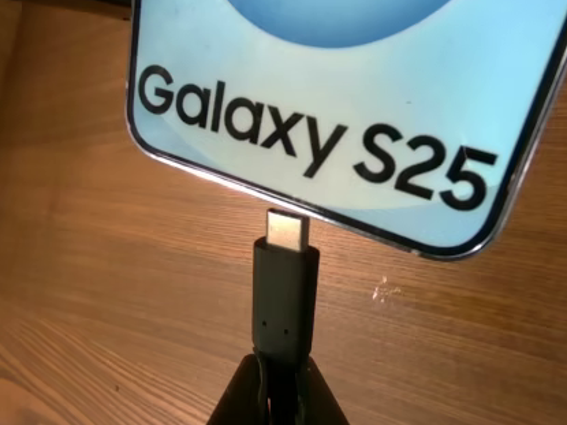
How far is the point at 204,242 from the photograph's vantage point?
0.427m

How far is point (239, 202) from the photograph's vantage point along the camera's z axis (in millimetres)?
412

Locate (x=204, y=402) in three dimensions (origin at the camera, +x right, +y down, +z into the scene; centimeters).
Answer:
(-7.0, 16.8, 38.9)

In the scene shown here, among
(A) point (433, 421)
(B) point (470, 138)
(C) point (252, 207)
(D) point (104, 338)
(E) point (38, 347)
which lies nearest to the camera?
(B) point (470, 138)

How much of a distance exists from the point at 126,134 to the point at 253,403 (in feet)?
1.687

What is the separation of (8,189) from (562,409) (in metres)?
0.739

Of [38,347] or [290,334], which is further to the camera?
[38,347]

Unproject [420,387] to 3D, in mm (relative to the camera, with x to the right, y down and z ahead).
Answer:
(90, 116, 293)

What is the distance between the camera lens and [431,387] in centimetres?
28.9

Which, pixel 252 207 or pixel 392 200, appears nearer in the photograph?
pixel 392 200

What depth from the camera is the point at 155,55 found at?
79 millimetres

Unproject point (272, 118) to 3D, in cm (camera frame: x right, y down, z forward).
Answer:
(-0.2, -1.5, 7.2)

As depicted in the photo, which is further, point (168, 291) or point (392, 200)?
point (168, 291)

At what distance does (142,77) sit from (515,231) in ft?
0.870

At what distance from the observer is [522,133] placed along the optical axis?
0.059 metres

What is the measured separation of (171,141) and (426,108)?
4.5cm

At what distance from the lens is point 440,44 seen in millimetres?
60

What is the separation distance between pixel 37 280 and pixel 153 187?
240mm

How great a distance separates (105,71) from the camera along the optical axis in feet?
1.938

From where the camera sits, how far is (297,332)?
0.088 meters

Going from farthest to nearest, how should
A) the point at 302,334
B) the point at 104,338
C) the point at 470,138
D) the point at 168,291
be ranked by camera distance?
the point at 104,338 > the point at 168,291 > the point at 302,334 > the point at 470,138

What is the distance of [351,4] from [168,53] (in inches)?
1.31

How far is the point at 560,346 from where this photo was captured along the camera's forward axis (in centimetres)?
25.5
